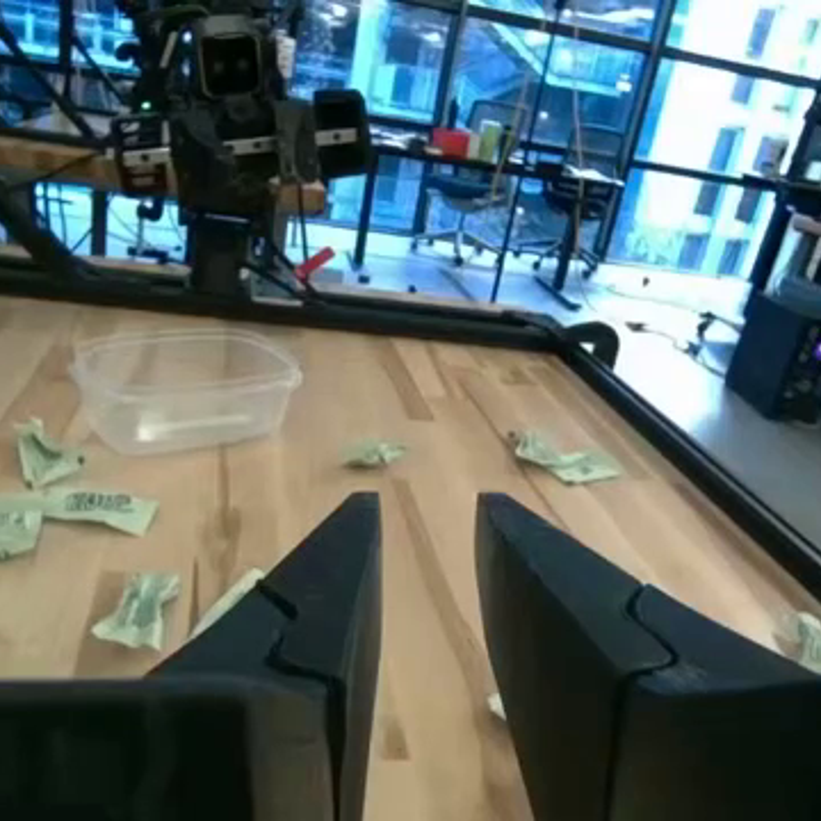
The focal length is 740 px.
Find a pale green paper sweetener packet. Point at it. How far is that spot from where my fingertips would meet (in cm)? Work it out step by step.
Where the fingertips would meet: at (446, 533), depth ≈ 10.9 cm
Pale green paper sweetener packet: at (122, 511), depth ≈ 39.6 cm
Forward = object depth − fingertip depth = 39.6 − 10.9 = 28.7 cm
Right of the fingertips ≈ -14.6 cm
Down from the fingertips ≈ 3.8 cm
Distance = √(forward² + right² + down²) = √(28.7² + (-14.6)² + 3.8²) = 32.4 cm
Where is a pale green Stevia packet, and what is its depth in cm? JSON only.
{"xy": [133, 626], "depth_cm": 31.3}
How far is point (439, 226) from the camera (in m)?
4.58
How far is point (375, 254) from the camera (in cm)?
452.7
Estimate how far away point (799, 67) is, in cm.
455.1
